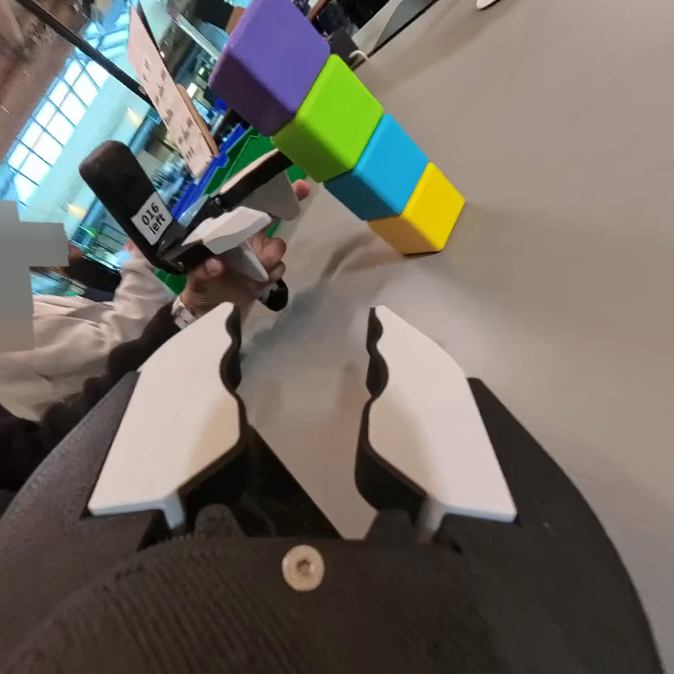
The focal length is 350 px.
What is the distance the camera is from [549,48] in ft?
0.839

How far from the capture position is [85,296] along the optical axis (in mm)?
2102

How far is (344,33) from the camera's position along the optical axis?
0.626 meters

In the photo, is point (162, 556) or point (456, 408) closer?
point (162, 556)

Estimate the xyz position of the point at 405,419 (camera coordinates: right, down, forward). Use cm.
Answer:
(1.5, 1.9, 8.3)

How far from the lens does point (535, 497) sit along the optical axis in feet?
0.228

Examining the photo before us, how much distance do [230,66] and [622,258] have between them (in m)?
0.196

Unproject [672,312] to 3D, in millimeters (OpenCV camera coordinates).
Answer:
(120, -10, 139)

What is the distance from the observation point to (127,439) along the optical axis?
7.0 centimetres

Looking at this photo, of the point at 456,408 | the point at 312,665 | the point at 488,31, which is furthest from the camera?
the point at 488,31

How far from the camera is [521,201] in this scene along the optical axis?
0.697ft

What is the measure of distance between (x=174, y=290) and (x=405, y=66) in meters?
0.451

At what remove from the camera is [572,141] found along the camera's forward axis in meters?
0.206

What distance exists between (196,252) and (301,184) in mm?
126

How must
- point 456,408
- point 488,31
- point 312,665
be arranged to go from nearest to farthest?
point 312,665, point 456,408, point 488,31

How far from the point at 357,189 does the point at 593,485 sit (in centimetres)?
17.9

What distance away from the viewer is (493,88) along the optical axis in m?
0.284

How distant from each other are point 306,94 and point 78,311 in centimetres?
105.3

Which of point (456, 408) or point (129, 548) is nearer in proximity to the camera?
point (129, 548)

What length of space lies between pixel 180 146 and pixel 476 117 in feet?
4.425

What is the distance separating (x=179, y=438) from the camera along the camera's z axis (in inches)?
2.83

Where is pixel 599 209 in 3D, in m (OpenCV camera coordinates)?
(0.123, -0.061, 0.176)
